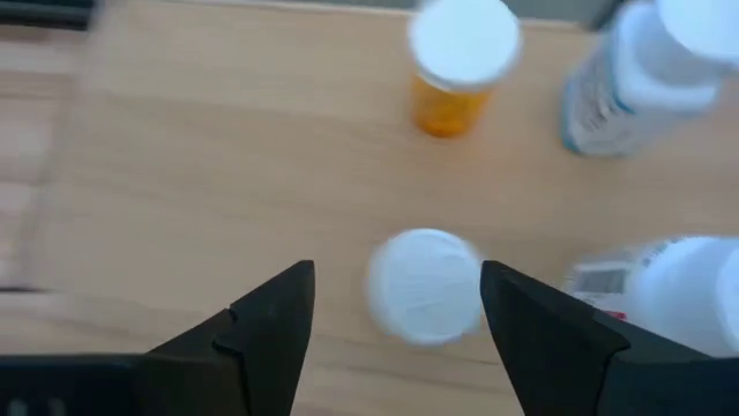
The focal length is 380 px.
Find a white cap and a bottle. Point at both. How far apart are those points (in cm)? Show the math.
White cap: at (688, 34), depth ≈ 13.3 cm
Bottle: at (644, 86), depth ≈ 15.0 cm
Offset across the image ≈ 1.3 cm
Depth offset = 15.0 - 13.3 = 1.7 cm
Distance = sqrt(offset across the image^2 + depth offset^2) = sqrt(1.3^2 + 1.7^2) = 2.1 cm
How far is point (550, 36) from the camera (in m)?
0.226
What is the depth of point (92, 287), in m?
0.216
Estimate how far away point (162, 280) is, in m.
0.213
